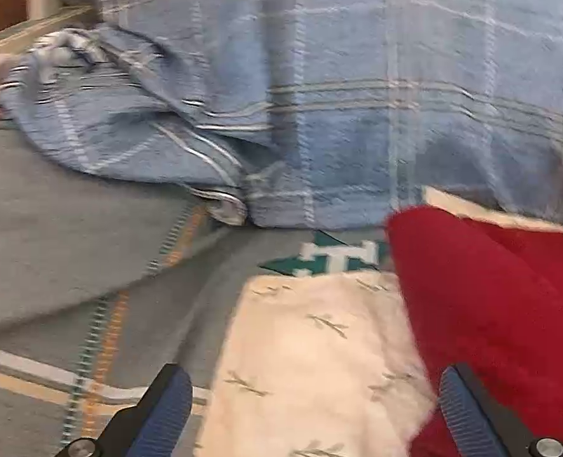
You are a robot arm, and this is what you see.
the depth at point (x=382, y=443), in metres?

0.147 meters

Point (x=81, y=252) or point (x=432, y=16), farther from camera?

point (x=432, y=16)

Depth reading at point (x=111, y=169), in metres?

0.231 meters

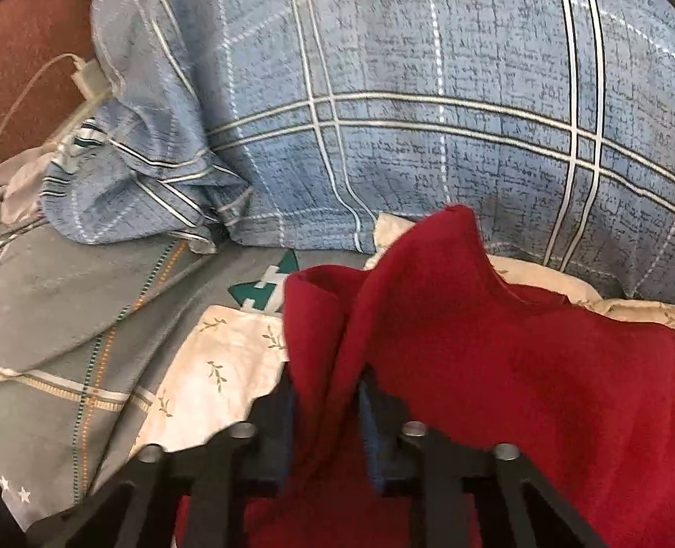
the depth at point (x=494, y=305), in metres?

0.141 meters

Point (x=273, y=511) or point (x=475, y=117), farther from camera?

point (x=475, y=117)

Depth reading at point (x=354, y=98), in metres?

0.152 meters

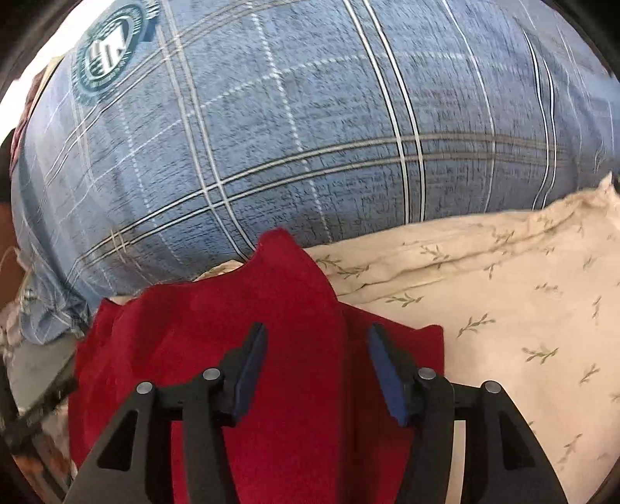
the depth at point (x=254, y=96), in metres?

0.137 meters

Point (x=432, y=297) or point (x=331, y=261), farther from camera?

point (x=331, y=261)

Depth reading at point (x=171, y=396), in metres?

0.062 meters

